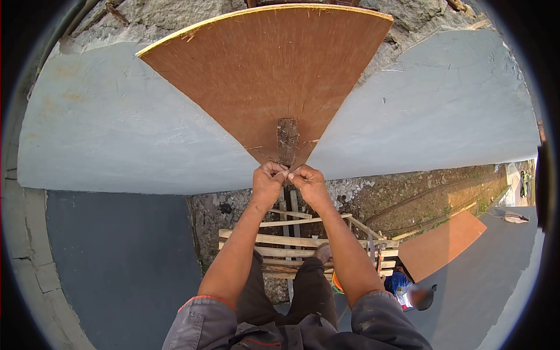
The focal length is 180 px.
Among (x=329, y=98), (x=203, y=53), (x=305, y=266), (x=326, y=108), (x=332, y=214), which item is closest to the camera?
(x=203, y=53)

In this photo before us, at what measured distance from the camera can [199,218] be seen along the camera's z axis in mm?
2499

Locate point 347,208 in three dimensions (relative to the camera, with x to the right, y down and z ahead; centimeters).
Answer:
(105.5, 32.4, 246.8)

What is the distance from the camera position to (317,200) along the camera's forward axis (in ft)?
1.37

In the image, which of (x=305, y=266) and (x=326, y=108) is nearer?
(x=326, y=108)

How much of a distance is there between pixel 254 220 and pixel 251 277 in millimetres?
497

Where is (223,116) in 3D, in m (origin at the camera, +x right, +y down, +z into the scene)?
(-0.078, -0.105, 0.250)

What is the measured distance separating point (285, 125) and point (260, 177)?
161 millimetres

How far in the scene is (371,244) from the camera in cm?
122.2

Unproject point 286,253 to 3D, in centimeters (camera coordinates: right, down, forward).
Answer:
(8.2, 47.9, 122.0)

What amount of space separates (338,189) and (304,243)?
1.46 metres

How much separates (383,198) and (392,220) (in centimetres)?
40.1

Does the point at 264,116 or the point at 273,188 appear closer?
the point at 264,116

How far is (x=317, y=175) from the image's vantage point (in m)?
0.43

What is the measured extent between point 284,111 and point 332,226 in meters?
0.28

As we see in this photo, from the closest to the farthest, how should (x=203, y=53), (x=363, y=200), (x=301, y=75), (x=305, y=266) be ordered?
(x=203, y=53)
(x=301, y=75)
(x=305, y=266)
(x=363, y=200)

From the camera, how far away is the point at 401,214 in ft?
7.90

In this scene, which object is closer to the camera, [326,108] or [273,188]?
[326,108]

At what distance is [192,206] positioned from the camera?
2.45 meters

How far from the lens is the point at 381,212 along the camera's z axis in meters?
2.45

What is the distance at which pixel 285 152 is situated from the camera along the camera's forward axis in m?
0.35

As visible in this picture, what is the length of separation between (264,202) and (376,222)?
2.69 meters

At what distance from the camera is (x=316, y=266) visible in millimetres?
1080
